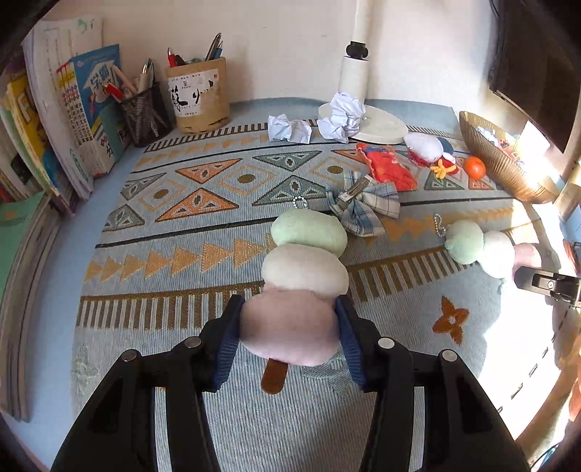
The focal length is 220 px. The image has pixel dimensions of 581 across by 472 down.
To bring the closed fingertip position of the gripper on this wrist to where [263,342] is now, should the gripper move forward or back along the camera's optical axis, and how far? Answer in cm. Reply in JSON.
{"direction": "back", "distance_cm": 3.7}

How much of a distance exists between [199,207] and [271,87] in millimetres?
298

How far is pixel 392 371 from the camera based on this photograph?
0.194 feet

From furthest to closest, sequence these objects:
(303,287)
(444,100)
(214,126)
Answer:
1. (444,100)
2. (214,126)
3. (303,287)

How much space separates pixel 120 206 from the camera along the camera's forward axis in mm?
210

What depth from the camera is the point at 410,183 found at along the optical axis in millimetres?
211

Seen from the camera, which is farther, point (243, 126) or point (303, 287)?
point (243, 126)

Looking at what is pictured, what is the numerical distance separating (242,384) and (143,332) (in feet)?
0.269

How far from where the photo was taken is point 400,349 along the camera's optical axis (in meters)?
0.069

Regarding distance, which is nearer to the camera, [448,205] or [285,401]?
[285,401]

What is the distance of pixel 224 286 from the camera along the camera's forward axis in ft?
0.510

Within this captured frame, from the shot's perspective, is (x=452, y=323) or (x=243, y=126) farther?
(x=243, y=126)

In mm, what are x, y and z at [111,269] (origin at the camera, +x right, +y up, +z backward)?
(-164, -25, -159)

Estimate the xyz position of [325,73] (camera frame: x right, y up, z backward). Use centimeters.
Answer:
(7.0, 32.1, -33.1)

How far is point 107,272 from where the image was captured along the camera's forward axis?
0.515 ft

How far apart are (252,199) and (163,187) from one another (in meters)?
0.115

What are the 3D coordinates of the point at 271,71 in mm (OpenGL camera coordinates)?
(-31, 312, -319)

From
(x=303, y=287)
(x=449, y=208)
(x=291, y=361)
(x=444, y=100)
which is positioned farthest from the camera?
(x=444, y=100)

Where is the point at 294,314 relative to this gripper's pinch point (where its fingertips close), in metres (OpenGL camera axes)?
(0.003, 0.001, 0.031)

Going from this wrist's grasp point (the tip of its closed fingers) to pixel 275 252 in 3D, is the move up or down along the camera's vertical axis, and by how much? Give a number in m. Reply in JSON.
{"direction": "up", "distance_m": 0.029}

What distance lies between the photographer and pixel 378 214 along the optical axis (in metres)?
0.199

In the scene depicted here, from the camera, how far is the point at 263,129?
0.306m

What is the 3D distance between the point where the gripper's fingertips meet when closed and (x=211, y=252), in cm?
7.9

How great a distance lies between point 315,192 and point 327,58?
1.012 feet

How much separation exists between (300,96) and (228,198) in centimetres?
29.7

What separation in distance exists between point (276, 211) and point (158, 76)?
0.355 meters

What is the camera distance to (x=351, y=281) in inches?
6.17
